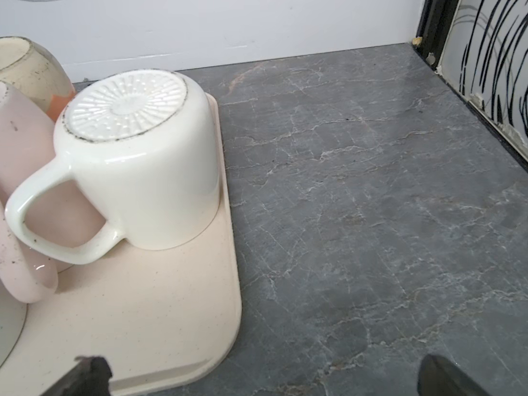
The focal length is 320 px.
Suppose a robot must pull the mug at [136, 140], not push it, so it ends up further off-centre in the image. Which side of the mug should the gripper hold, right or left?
Left

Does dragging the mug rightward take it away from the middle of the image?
No

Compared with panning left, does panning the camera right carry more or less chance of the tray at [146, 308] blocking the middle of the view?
Less

